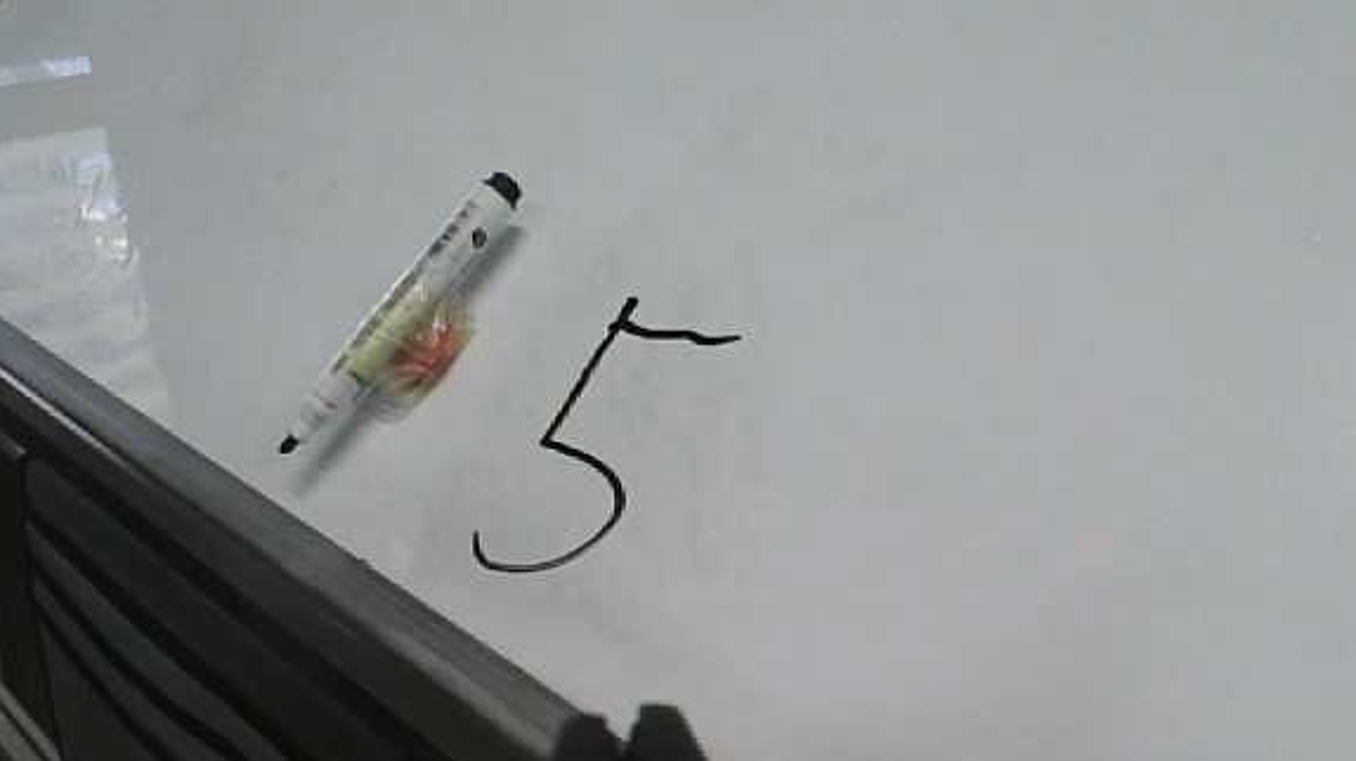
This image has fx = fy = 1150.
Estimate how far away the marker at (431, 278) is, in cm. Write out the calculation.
Physical size ≈ 12.4 cm
Opposite edges: (306, 438), (511, 178)
Size in pixels = √((511 − 306)² + (438 − 178)²) = 331 px
Depth = focal length × physical size / size in pixels = 1150 × 12.4 / 331 = 43.1 cm
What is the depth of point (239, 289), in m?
0.53
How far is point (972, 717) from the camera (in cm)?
29.1
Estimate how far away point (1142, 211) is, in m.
0.32
